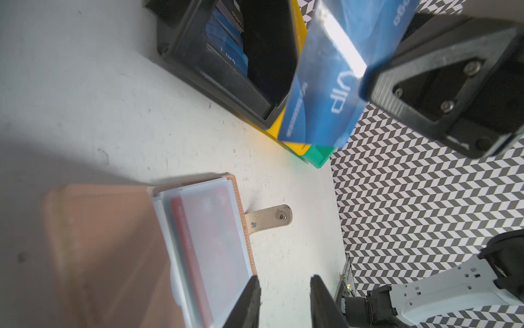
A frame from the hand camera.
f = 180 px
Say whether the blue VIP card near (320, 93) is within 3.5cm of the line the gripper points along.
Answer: no
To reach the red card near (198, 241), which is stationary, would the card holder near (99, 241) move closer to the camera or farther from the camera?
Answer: farther
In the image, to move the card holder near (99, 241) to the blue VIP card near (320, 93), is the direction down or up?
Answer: up
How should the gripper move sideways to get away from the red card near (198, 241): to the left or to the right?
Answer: right
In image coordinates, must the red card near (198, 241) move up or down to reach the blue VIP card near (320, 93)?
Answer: up
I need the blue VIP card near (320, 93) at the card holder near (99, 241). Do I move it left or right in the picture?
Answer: left
